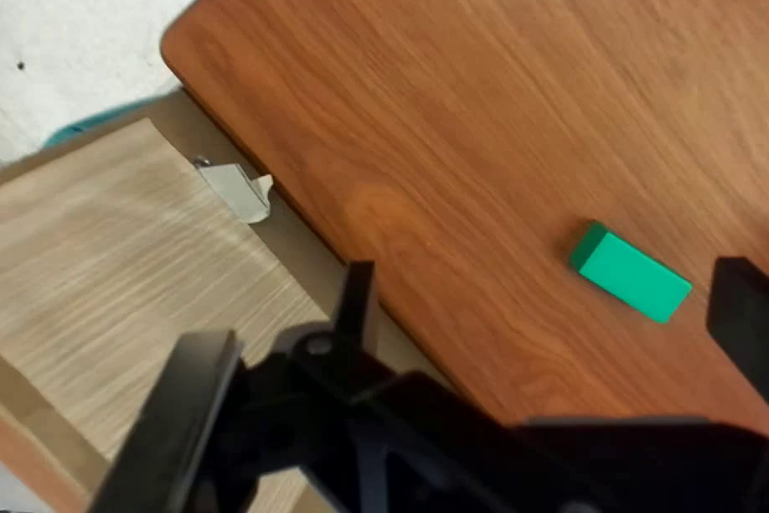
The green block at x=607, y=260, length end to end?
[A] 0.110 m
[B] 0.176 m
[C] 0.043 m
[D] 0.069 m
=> [D] 0.069 m
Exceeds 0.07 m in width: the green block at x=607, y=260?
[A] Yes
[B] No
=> [B] No
